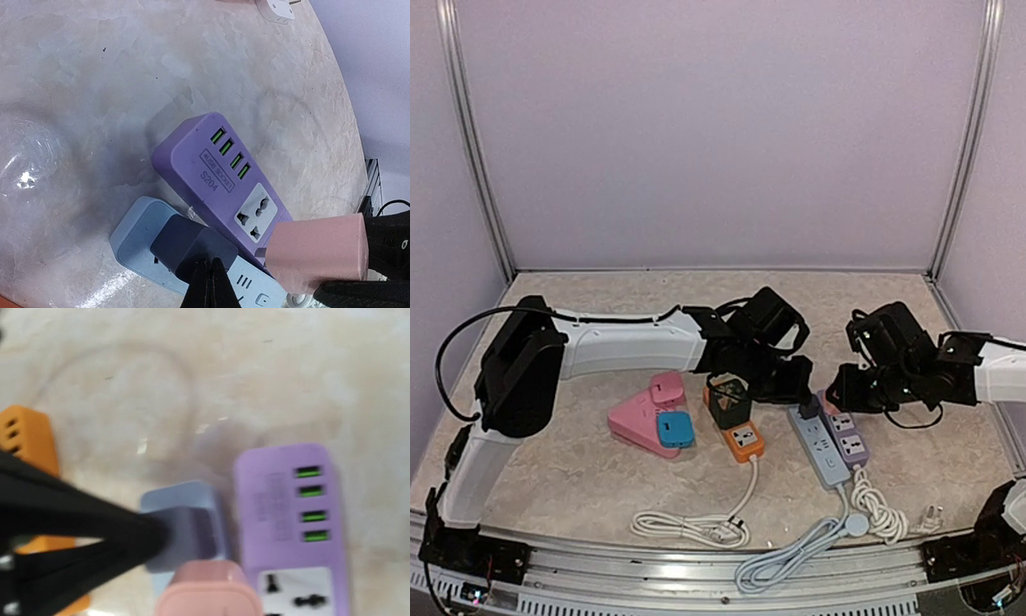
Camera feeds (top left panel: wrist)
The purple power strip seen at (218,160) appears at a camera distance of 140 mm.
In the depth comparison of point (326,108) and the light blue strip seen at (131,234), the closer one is the light blue strip seen at (131,234).
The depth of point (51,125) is 113 mm.
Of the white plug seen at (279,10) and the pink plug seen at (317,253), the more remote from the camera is the white plug.
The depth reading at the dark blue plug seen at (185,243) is 97 mm.
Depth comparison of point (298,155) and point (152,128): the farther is point (298,155).
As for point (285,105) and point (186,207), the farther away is point (285,105).
